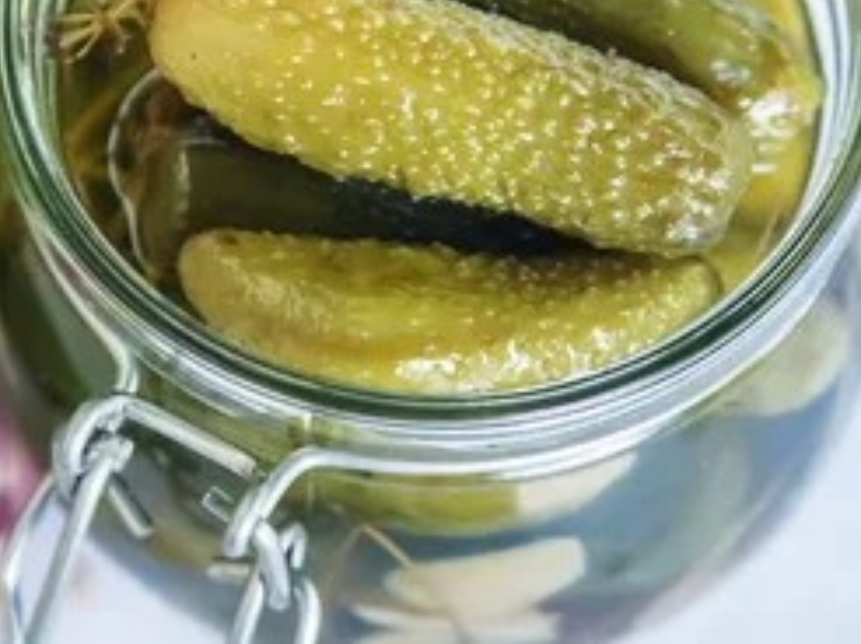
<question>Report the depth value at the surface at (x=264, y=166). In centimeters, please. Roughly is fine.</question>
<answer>The depth is 37cm.</answer>
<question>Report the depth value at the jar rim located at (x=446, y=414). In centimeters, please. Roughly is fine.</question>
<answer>The depth is 36cm.</answer>
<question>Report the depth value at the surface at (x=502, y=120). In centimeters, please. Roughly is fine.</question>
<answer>The depth is 36cm.</answer>
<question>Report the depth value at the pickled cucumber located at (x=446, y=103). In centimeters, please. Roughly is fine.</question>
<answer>The depth is 36cm.</answer>
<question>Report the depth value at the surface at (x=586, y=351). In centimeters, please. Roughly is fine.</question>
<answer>The depth is 36cm.</answer>
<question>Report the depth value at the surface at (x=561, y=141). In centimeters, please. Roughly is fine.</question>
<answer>The depth is 36cm.</answer>
